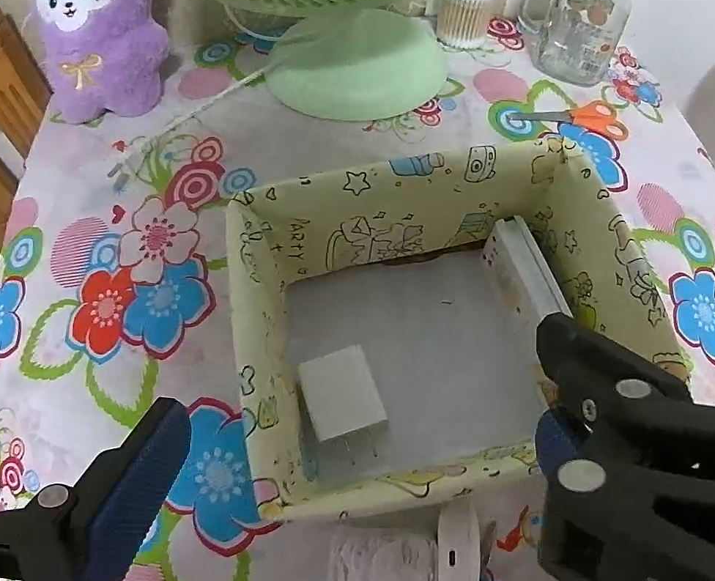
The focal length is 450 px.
Tell me how far into the scene the spot at (631,130) sits, measured from the camera.
Answer: 36.7 cm
How far away does the spot at (349,40) sit from the point where this was shot?
Answer: 35.7 cm
From this vantage point, how far off is the spot at (702,387)?
Answer: 25.7 cm
Does the spot at (657,338) lie farther from the camera than the spot at (662,136)?
Answer: no
Depth estimate for the spot at (513,420), please.
Answer: 24.9 cm
What is the Euclidean distance between the spot at (513,420) and the spot at (662,136)?
Answer: 34.2 cm
What's the range from the camera to the spot at (356,16)?
Answer: 33.7 cm
Between the spot at (349,40) and the spot at (631,130), how far is it?
Answer: 28.8 cm
